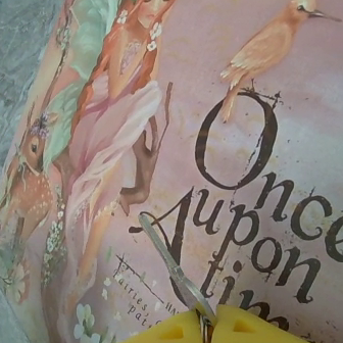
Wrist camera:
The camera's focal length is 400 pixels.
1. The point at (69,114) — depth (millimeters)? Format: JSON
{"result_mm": 176}
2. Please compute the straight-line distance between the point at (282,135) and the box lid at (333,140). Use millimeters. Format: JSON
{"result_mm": 14}
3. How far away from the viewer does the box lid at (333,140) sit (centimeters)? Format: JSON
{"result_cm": 9.1}
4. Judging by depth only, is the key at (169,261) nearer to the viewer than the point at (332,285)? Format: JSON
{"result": false}
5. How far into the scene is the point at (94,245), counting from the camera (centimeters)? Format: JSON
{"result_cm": 14.8}
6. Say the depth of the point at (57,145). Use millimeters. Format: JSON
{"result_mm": 178}
